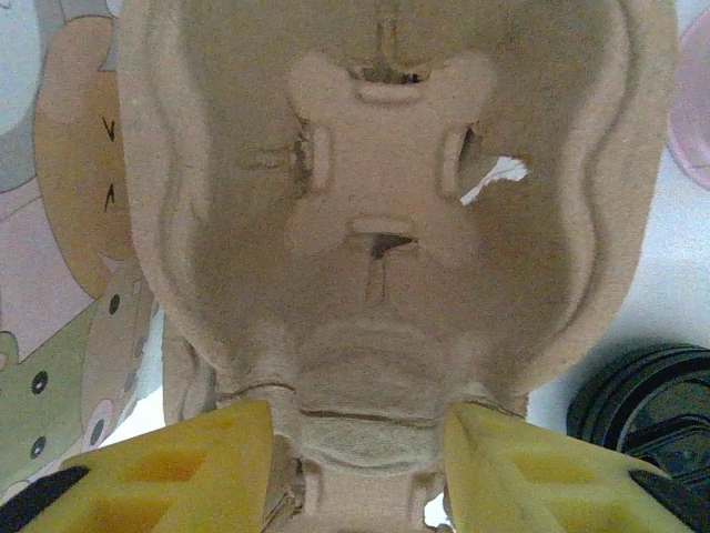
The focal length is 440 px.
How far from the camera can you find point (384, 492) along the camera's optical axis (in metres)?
0.105

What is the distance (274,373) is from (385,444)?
28 millimetres

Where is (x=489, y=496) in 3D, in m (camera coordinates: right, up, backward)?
(0.021, -0.035, -0.066)

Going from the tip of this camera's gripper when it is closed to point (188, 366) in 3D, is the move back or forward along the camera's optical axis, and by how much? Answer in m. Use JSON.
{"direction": "forward", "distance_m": 0.044}

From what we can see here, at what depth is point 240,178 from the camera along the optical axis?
9.8 centimetres

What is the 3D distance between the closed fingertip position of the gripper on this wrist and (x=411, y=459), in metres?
0.014

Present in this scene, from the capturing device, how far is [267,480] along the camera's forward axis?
0.092 metres

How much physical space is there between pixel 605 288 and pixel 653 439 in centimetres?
14.8

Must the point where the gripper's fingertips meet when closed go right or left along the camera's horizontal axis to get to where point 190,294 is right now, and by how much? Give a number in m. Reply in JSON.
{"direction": "left", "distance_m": 0.034}

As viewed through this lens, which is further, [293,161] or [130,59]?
[293,161]

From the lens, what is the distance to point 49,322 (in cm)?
10.0

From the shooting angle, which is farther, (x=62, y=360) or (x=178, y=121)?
(x=62, y=360)

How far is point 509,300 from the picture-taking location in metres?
0.093

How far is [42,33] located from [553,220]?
0.109 metres

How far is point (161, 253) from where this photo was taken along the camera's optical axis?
0.276 ft

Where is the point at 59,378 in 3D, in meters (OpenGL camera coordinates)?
(-0.073, -0.028, -0.108)

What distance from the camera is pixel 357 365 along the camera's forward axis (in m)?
0.092

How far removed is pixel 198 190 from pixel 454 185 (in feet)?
0.195

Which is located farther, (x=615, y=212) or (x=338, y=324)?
(x=338, y=324)

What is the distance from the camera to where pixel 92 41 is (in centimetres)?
10.2

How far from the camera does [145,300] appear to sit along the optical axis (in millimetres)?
146

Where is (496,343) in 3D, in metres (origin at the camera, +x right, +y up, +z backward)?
(0.030, -0.016, -0.092)

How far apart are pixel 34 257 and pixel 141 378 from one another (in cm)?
8.0

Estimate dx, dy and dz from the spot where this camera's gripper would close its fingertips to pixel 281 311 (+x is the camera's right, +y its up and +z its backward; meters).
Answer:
(-0.017, 0.024, -0.003)

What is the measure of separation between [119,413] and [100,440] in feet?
0.034
